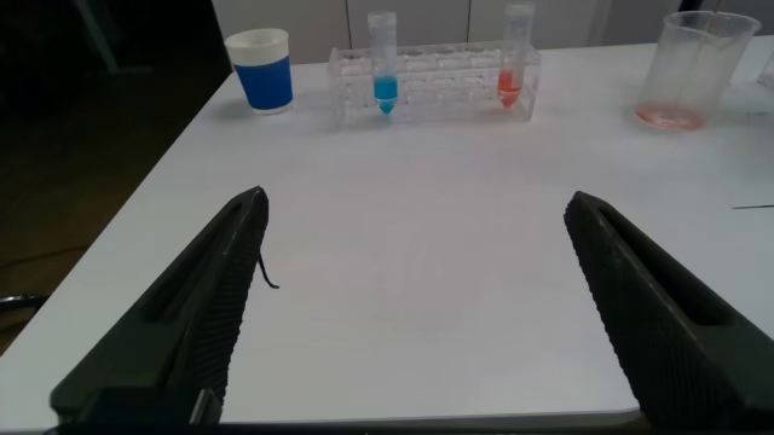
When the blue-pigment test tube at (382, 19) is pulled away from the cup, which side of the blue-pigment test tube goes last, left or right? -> Left
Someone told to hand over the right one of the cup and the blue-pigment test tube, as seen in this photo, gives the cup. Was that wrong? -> Yes
